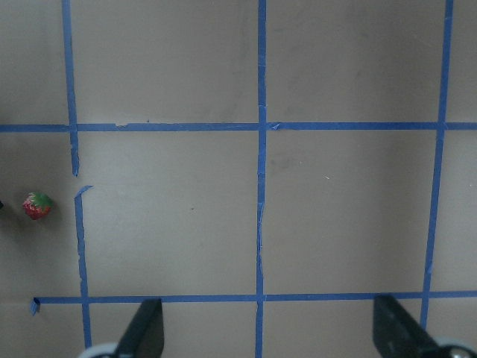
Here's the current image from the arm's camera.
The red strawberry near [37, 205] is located 38.2cm from the end effector's fingertips.
